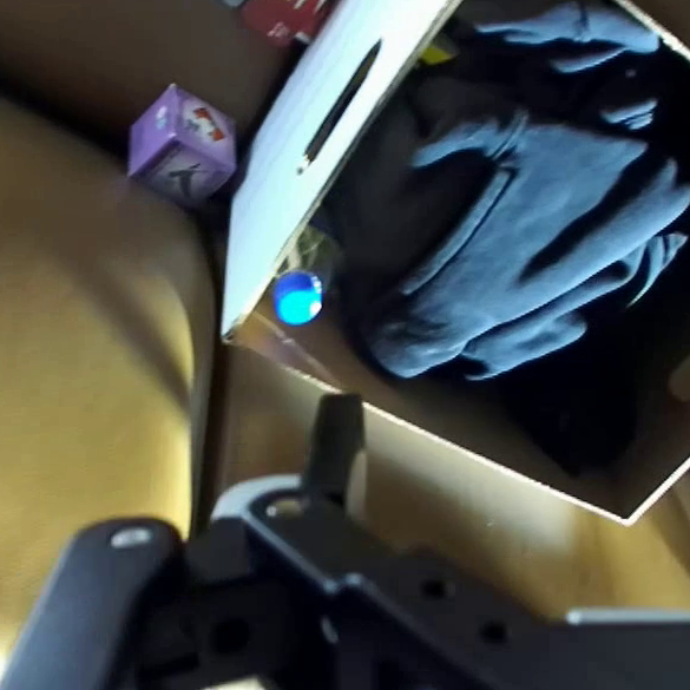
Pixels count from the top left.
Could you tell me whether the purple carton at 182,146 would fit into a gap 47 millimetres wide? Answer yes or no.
no

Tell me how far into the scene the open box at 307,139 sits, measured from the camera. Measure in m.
Approximately 0.600 metres.

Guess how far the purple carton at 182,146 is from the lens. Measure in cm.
Close to 68.6 centimetres.

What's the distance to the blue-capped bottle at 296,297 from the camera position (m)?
Around 0.597 metres.

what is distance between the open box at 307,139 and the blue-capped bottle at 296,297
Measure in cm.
I get 11.0 centimetres.

